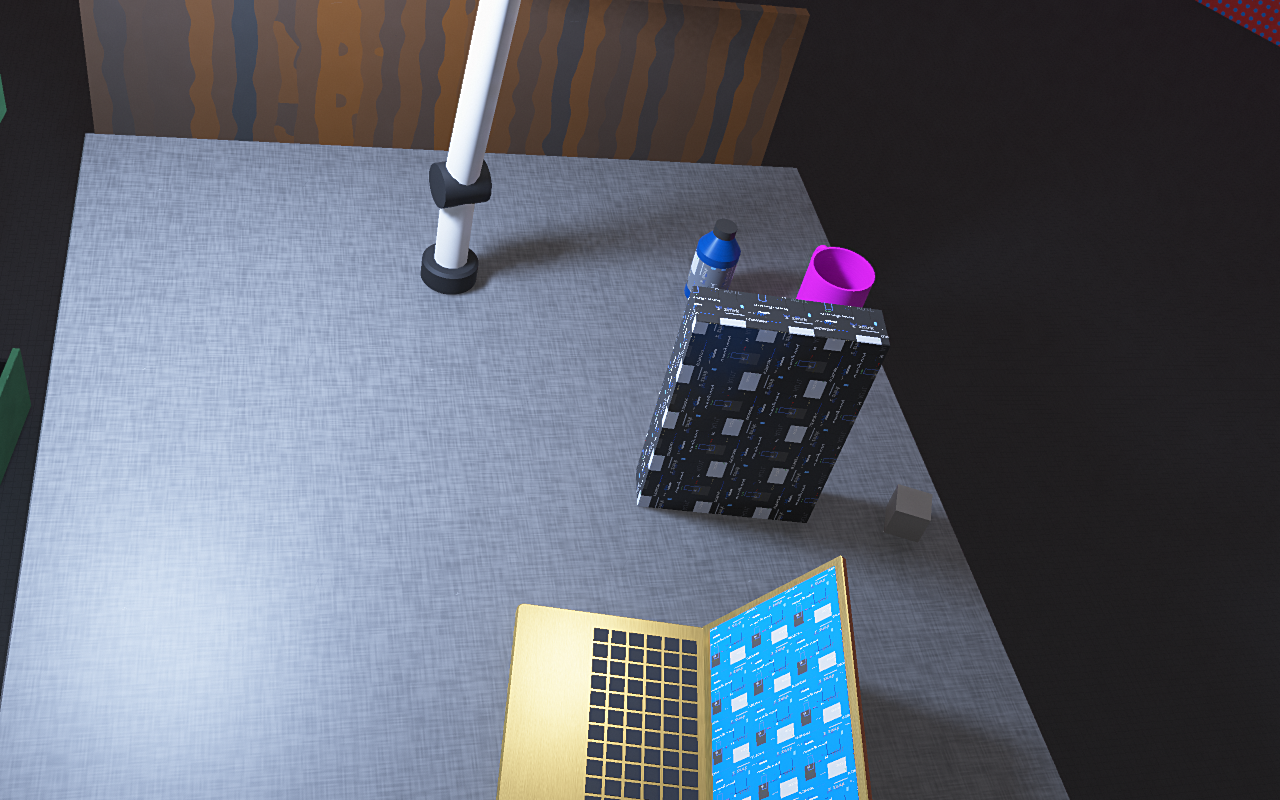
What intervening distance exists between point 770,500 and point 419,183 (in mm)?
707

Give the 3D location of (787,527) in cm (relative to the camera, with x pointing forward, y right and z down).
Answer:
(153.4, 17.4, 15.1)

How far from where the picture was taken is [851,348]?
1.33 meters

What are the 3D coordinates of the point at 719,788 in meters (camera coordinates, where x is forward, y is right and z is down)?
(1.252, 0.077, 0.375)

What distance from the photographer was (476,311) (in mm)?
1680

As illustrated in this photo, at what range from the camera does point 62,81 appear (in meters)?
2.93

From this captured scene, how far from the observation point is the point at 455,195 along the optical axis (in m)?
1.58

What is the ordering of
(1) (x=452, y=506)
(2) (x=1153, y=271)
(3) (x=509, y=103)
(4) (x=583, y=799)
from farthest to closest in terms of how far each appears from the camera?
(2) (x=1153, y=271)
(3) (x=509, y=103)
(1) (x=452, y=506)
(4) (x=583, y=799)

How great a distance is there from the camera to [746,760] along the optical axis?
1.25 m

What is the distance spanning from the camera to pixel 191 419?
4.809 feet

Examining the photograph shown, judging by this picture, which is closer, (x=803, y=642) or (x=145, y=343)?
(x=803, y=642)

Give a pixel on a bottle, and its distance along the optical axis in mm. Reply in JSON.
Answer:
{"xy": [715, 258], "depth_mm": 1714}

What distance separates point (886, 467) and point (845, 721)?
0.51 metres

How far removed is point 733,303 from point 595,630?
1.219ft

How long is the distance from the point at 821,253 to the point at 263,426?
761 mm

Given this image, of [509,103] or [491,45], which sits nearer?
[491,45]

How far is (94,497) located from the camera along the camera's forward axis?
1.37m

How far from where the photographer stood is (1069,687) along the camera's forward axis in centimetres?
232.6
